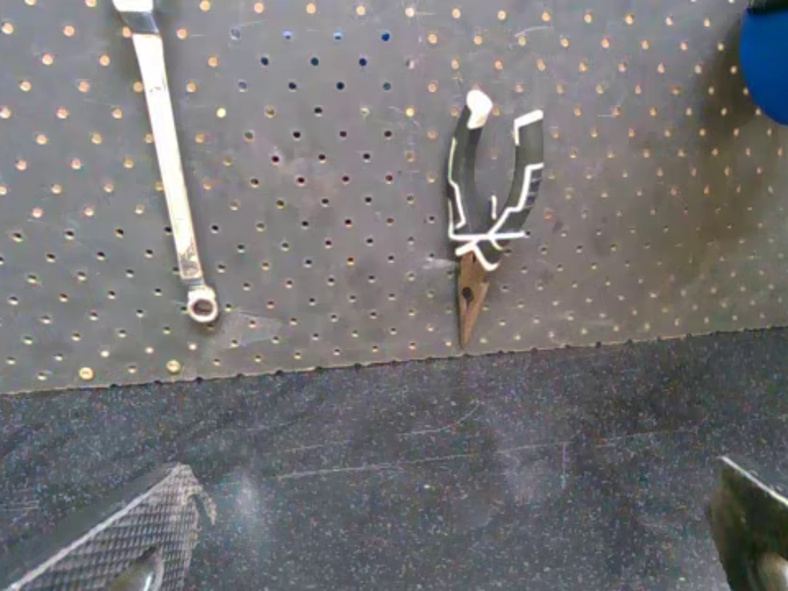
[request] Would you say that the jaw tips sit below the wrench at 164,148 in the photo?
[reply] Yes
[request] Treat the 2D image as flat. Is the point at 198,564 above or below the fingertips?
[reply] Below
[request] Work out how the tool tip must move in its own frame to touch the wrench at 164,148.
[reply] Left by 16.0 cm, up by 1.9 cm, forward by 20.6 cm
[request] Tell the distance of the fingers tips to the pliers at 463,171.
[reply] About 25.0 cm
